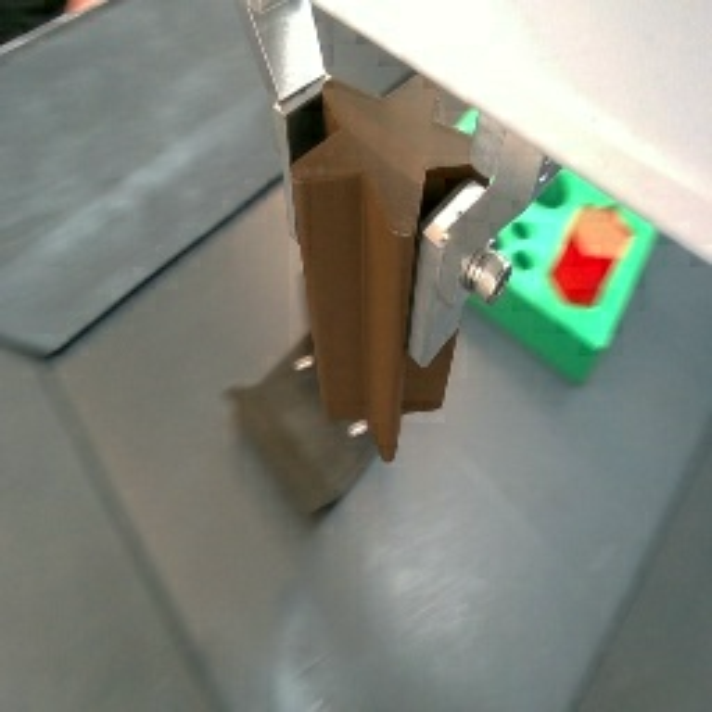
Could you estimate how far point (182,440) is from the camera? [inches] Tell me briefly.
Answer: Depth: 16.2 inches.
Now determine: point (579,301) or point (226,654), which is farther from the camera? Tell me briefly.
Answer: Point (579,301) is the more distant one.
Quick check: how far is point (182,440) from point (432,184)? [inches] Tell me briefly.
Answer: Somewhere around 14.3 inches.
